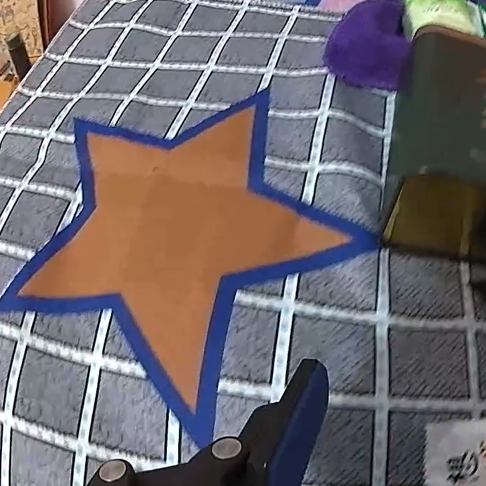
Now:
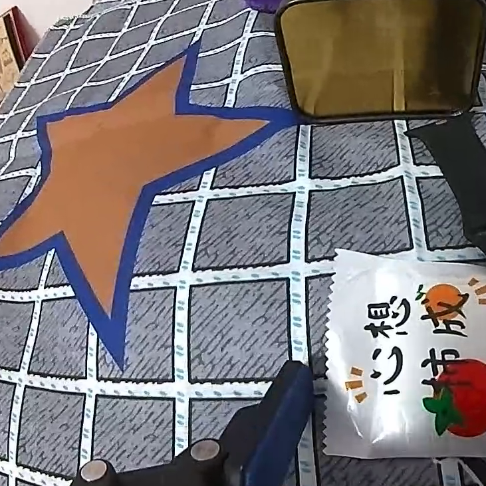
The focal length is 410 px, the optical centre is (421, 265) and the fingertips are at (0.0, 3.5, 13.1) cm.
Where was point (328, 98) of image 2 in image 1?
[406, 228]
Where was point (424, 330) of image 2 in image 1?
out of view
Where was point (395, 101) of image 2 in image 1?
[461, 244]
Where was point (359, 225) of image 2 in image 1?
[430, 370]
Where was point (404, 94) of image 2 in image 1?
[469, 239]
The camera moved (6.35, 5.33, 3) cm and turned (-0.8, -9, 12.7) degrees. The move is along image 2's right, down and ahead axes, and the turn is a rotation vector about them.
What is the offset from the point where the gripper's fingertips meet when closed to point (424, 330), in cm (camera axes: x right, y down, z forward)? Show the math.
Match in image 1: out of view, so can't triangulate
Depth by eye ≈ 12.1 cm
Right of the camera = (x − centre x) × depth ÷ focal length = (424 − 421) × 12.1 ÷ 410 = 0.1 cm
Down from the camera = (y − centre y) × depth ÷ focal length = (330 − 265) × 12.1 ÷ 410 = 1.9 cm
Offset = (right, down, depth) − fingertips = (0.1, 1.9, 12.1) − (0.0, 3.5, 13.1) = (0.1, -1.6, -1.0) cm
Between the fingers? maybe
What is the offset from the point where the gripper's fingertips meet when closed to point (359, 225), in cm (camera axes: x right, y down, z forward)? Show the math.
Match in image 1: (430, 370)
Lens distortion: small
Without the rotation = (430, 370) rotated by (0.8, 9, -12.7) degrees = (517, 354)
Disparity in x = 517 − 359 = 158 px
Pixels from centre = 517 − 421 = 96 px
Depth = (focal length × move right − pixels from centre × move ahead) ÷ disparity = (410 × 6.35 − 96 × 3) ÷ 158 = (2603.5 − 288) ÷ 158 = 2315.5 ÷ 158 = 14.7 cm
Right of the camera = (x − centre x) × depth ÷ focal length = (359 − 421) × 14.7 ÷ 410 = -2.2 cm
Down from the camera = (y − centre y) × depth ÷ focal length = (225 − 265) × 14.7 ÷ 410 = -1.4 cm
Offset = (right, down, depth) − fingertips = (-2.2, -1.4, 14.7) − (0.0, 3.5, 13.1) = (-2.2, -4.9, 1.6) cm
Between the fingers? no
